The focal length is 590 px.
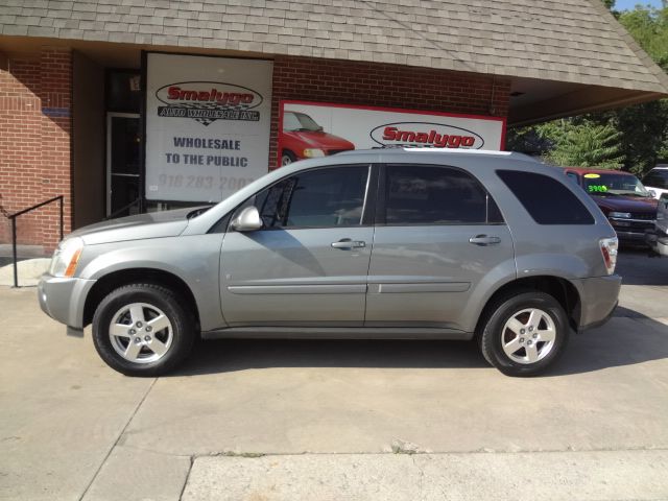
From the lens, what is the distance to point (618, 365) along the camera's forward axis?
214 inches

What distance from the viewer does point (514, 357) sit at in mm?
4930

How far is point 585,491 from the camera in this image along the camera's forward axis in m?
3.36

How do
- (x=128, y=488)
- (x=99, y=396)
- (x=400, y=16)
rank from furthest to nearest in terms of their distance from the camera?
(x=400, y=16), (x=99, y=396), (x=128, y=488)

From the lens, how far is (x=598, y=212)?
5.15 metres

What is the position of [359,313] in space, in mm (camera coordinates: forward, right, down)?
(4754, 207, 512)

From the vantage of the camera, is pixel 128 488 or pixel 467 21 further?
pixel 467 21

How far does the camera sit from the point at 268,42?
24.5ft

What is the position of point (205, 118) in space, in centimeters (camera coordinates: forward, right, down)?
(909, -200, -205)

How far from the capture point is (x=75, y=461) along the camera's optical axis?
3.44 meters

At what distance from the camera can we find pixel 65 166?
8.87m

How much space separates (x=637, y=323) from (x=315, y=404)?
4.56 meters

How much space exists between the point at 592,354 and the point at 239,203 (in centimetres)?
370

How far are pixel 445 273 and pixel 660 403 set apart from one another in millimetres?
1960

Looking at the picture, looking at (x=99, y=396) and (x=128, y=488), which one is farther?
(x=99, y=396)

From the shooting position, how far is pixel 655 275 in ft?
34.0

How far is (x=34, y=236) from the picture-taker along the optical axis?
9.30 metres

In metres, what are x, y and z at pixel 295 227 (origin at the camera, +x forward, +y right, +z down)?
(4.66, -0.30, -0.19)

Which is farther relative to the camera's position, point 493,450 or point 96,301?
point 96,301

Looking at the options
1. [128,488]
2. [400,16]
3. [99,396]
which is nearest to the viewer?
[128,488]

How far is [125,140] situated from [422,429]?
8.86 metres

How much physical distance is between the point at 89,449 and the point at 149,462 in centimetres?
42

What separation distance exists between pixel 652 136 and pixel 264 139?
23.4m
